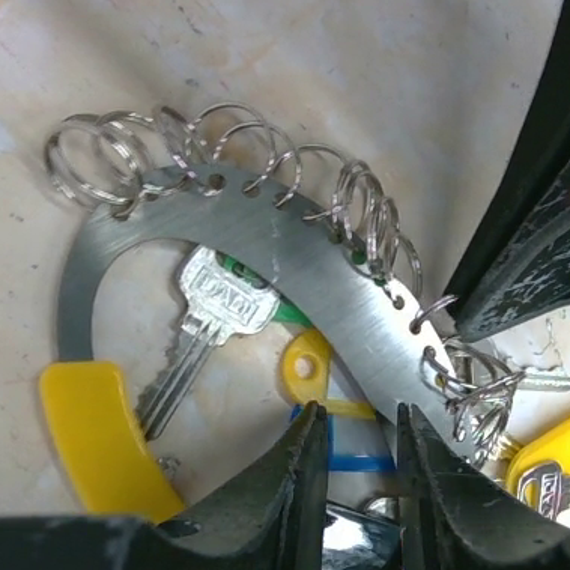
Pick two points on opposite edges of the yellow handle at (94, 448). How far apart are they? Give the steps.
True size ≈ 1.7 cm
Opposite edges: (64, 463), (138, 428)
Size in the image = sqrt((138 - 64)^2 + (463 - 428)^2) = 82 px
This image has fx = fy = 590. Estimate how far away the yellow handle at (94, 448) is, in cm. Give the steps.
Depth = focal length * true size / size in the image = 590 * 1.7 / 82 = 12.2 cm
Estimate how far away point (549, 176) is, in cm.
12.8
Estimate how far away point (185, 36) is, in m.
0.15
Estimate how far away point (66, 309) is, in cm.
13.1
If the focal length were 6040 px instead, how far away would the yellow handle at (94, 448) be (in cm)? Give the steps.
Depth = focal length * true size / size in the image = 6040 * 1.7 / 82 = 125.2 cm
